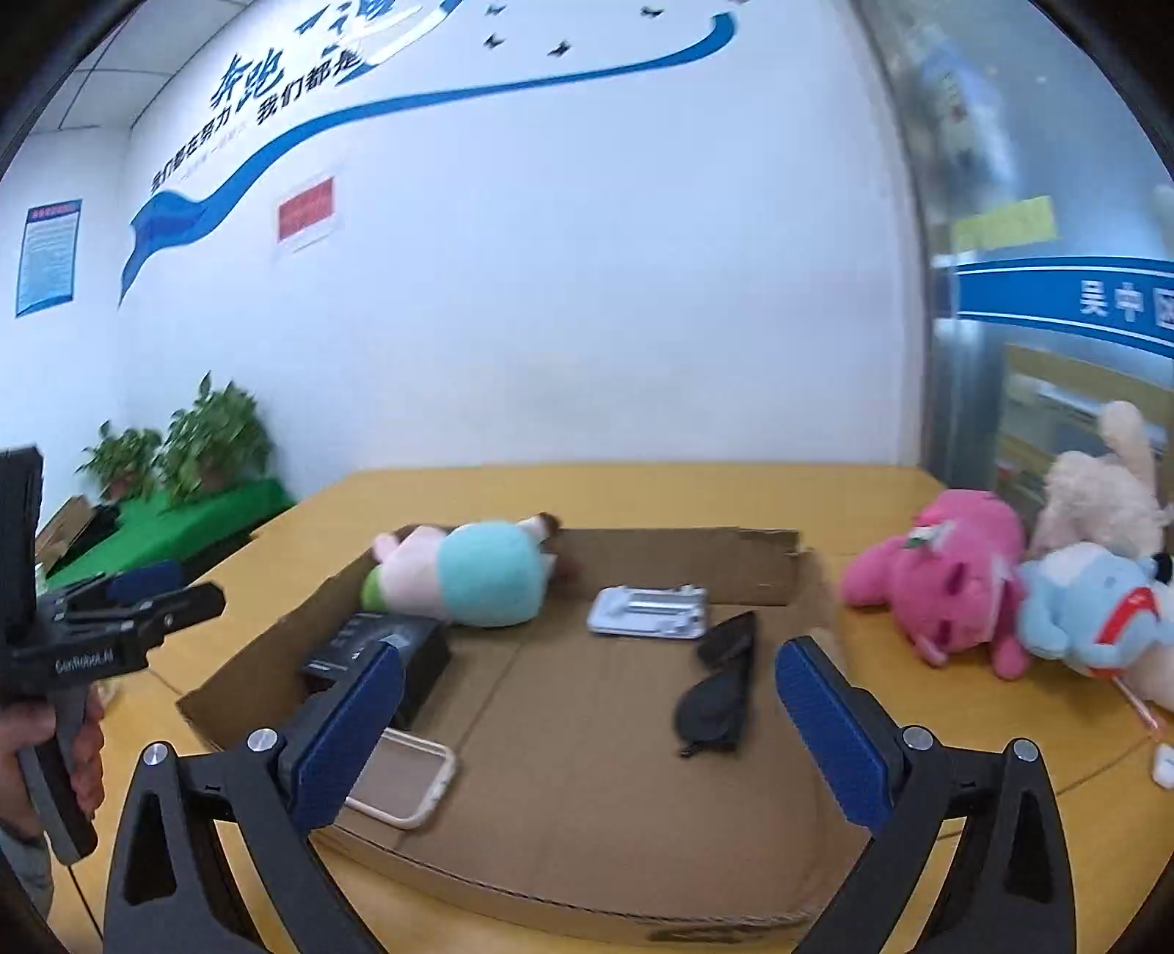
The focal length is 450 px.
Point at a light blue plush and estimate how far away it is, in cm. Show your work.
Pixel: (491, 568)
Edge pixels: (483, 521), (501, 626)
Size in the image = √((501 - 483)² + (626 - 521)²) = 107 px
Actual size ≈ 9.9 cm
Distance from the camera = focal length · actual size / size in the image = 450 · 9.9 / 107 = 41.6 cm
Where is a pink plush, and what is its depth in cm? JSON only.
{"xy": [952, 588], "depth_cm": 28.3}
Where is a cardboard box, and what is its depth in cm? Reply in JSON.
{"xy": [572, 820], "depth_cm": 23.4}
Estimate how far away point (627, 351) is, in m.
0.850
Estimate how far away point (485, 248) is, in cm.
81.6
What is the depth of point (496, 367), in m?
0.915
